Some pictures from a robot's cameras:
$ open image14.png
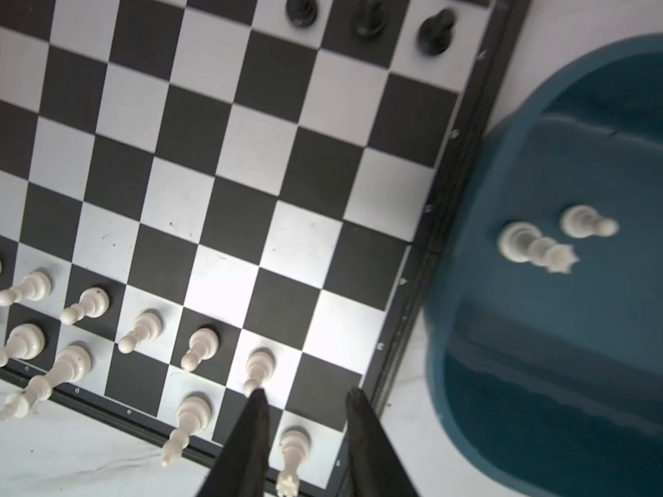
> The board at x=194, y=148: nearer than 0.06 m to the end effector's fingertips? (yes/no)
No
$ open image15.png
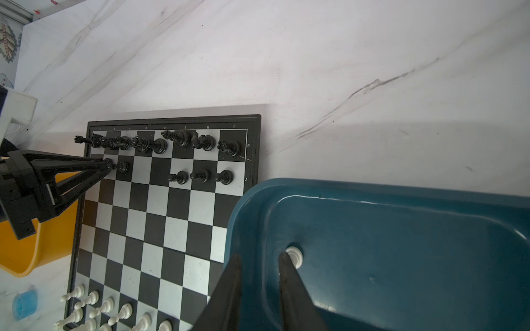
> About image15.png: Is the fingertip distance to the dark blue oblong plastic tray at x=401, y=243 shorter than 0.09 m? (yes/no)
No
